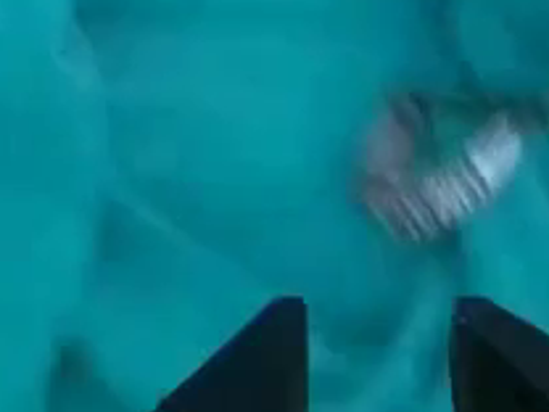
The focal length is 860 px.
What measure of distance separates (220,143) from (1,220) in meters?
0.07

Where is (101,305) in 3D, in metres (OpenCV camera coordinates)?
(-0.048, 0.028, 0.242)

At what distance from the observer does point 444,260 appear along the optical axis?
0.903 feet

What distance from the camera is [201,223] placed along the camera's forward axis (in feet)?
0.84

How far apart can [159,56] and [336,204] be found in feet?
0.23

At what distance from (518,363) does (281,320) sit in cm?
2.8

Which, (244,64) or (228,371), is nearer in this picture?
(228,371)

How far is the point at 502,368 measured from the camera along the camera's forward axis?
0.280ft

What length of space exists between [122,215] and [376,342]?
86mm

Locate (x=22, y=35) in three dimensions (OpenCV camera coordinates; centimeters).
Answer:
(-6.9, -4.7, 23.6)

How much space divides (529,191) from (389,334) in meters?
0.07

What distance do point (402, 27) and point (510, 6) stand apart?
3.8cm

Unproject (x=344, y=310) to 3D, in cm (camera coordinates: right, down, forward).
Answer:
(2.2, 3.2, 26.2)

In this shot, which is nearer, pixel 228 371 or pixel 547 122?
pixel 228 371

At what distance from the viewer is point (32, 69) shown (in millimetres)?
236

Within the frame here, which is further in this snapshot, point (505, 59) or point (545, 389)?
point (505, 59)

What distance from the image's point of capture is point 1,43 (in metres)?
0.23

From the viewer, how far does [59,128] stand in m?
0.24

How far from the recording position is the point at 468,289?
0.899 feet

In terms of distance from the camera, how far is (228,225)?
25.7 centimetres

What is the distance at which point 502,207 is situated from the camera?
0.938 ft
